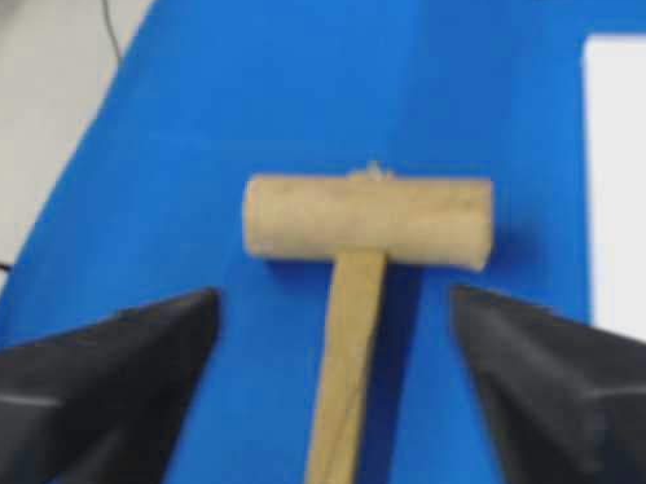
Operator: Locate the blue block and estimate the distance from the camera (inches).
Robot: Not in this picture.
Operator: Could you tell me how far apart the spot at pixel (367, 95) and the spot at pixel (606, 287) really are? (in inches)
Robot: Approximately 7.3 in.
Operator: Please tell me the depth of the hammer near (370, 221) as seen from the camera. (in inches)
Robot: Approximately 14.9 in.
